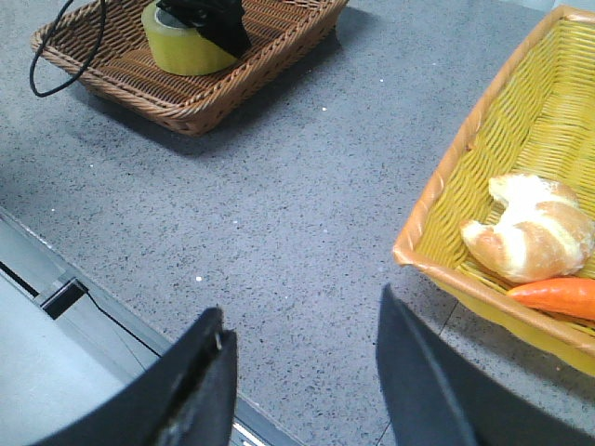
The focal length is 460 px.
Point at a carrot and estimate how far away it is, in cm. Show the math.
Pixel: (561, 295)
Edge pixels: (550, 310), (555, 277)
Size in pixels = sqrt((555 - 550)**2 + (310 - 277)**2) = 33 px
True size ~ 2.3 cm
Depth = focal length * true size / size in pixels = 460 * 2.3 / 33 = 32.1 cm
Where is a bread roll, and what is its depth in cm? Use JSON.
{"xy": [540, 241], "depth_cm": 31.1}
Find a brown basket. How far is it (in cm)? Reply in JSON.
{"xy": [123, 70], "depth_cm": 54.5}
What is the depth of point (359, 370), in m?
0.317
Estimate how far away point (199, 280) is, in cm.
36.8
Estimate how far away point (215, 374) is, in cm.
8.5
